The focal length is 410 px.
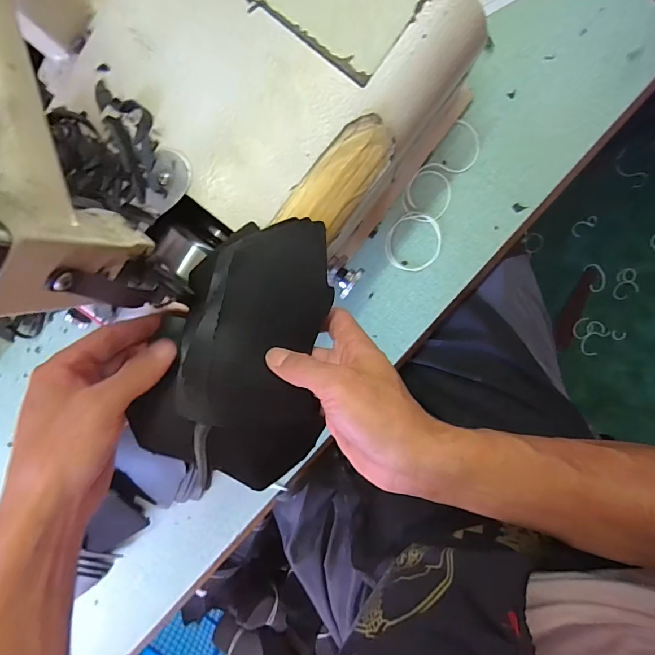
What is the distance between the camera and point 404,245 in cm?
44.0

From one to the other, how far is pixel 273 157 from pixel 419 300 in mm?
227

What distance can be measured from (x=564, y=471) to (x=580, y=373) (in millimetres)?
1304

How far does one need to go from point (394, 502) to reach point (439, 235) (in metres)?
0.274

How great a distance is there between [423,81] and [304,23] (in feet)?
0.296

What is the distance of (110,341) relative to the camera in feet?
0.916

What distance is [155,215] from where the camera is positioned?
30.3 cm

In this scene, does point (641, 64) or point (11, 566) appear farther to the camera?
point (641, 64)

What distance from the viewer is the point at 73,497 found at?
0.237m

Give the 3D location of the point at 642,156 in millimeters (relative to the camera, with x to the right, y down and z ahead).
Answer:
(951, -516, 1249)

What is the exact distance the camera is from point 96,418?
9.19 inches

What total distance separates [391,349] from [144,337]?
0.837 feet

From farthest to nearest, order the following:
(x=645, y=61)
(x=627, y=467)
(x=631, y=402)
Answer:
(x=631, y=402), (x=645, y=61), (x=627, y=467)

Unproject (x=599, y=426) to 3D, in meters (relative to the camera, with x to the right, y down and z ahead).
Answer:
(0.926, 0.335, 1.405)

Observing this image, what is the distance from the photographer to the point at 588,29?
40.8 centimetres

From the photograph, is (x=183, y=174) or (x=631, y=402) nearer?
(x=183, y=174)

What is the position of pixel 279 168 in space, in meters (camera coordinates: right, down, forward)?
(-0.034, -0.112, 0.292)

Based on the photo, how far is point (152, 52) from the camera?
0.291 metres

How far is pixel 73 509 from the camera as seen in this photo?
240mm

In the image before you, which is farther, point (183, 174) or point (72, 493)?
point (183, 174)

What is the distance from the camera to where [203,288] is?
298 millimetres

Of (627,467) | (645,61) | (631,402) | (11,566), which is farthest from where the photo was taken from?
(631,402)

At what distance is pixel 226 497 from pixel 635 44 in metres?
0.638
